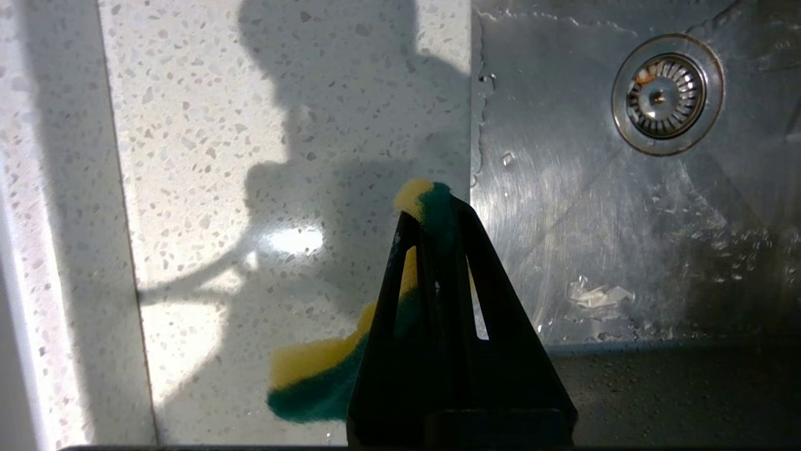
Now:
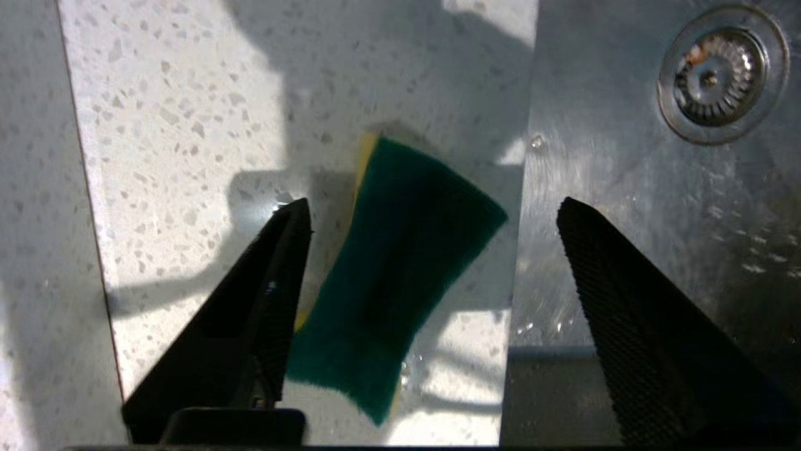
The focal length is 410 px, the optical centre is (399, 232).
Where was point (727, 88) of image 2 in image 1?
[674, 104]
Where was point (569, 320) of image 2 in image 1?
[548, 321]
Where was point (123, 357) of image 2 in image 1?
[149, 340]
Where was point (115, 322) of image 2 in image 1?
[143, 310]
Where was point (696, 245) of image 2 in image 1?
[660, 248]
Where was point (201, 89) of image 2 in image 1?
[213, 122]
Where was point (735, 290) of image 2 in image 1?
[701, 288]
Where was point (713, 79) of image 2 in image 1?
[661, 97]
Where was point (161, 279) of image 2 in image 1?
[181, 274]
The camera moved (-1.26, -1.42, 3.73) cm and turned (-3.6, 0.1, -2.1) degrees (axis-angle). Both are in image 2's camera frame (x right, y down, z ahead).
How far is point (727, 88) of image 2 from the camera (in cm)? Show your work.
In image 1: (674, 104)
Lens distortion: small
Without the rotation = (674, 104) rotated by (3.6, -0.1, 2.1) degrees = (684, 86)
Shift in x = 684 − 727 = -43 px
Pixels from centre = 684 − 399 = 285 px
Depth = (focal length × move right − pixels from centre × move ahead) / shift = (410 × (-1.26) − 285 × 3.73) / (-43) = (-516.6 − 1063.05) / (-43) = -1579.65 / (-43) = 36.7 cm
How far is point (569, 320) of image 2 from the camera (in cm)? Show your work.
In image 1: (548, 321)
Lens distortion: small
Without the rotation = (548, 321) rotated by (3.6, -0.1, 2.1) degrees = (543, 300)
Shift in x = 543 − 569 = -26 px
Pixels from centre = 543 − 399 = 144 px
Depth = (focal length × move right − pixels from centre × move ahead) / shift = (410 × (-1.26) − 144 × 3.73) / (-26) = (-516.6 − 537.12) / (-26) = -1053.72 / (-26) = 40.5 cm
